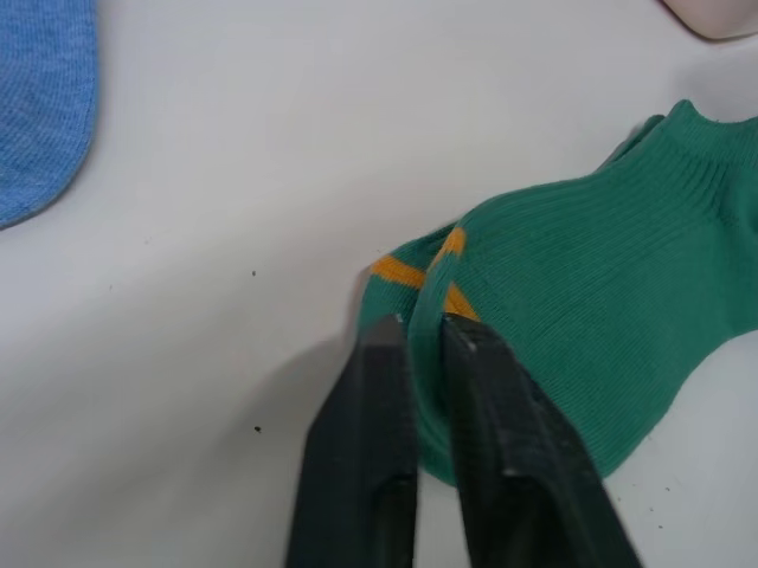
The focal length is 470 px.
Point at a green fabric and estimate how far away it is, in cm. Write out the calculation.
Pixel: (614, 275)
Edge pixels: (537, 187), (657, 421)
Apparent size = √((657 - 537)² + (421 - 187)²) = 263 px
Physical size ≈ 8.2 cm
Depth = focal length · physical size / apparent size = 470 · 8.2 / 263 = 14.7 cm
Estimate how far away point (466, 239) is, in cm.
13.1
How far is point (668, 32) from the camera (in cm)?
30.0
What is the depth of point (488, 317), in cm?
12.7
